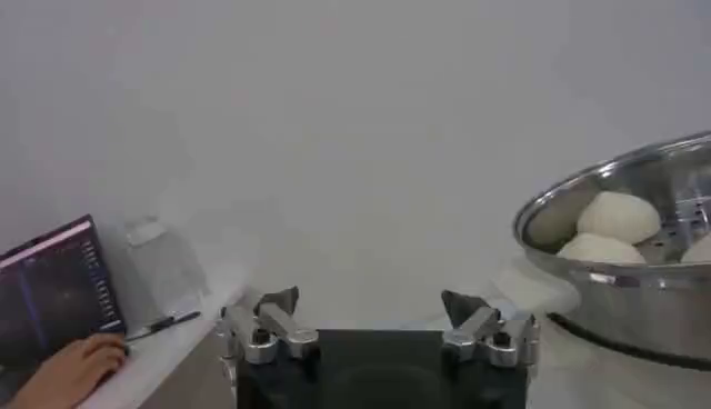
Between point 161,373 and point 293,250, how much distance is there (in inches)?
12.32

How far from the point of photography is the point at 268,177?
28.14 inches

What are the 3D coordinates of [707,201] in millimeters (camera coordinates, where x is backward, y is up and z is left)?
(-394, 4, -383)

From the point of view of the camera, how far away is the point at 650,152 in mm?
419

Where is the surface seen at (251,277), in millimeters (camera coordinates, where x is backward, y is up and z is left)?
(-765, -151, 212)

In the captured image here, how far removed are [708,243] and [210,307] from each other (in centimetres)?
70.8

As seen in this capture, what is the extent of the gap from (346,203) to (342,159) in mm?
85

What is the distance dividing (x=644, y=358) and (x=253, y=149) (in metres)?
0.638

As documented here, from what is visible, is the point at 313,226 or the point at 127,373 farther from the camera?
the point at 313,226

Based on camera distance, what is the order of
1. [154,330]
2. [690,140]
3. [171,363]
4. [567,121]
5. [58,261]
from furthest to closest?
1. [58,261]
2. [154,330]
3. [567,121]
4. [171,363]
5. [690,140]

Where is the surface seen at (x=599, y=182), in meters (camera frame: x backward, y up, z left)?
(-0.438, 0.027, -0.297)

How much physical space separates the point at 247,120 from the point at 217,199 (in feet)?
0.565

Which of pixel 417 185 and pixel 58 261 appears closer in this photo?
pixel 417 185

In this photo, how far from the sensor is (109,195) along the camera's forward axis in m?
0.774

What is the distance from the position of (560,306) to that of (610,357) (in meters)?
0.049

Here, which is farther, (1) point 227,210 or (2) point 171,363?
(1) point 227,210

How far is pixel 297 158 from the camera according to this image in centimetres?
69.8

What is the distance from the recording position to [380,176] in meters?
0.680

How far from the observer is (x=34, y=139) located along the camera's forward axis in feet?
2.535

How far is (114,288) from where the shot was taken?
779mm

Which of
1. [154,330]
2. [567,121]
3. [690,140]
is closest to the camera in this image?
[690,140]

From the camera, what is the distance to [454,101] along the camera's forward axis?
630 mm

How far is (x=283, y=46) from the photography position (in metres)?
0.656
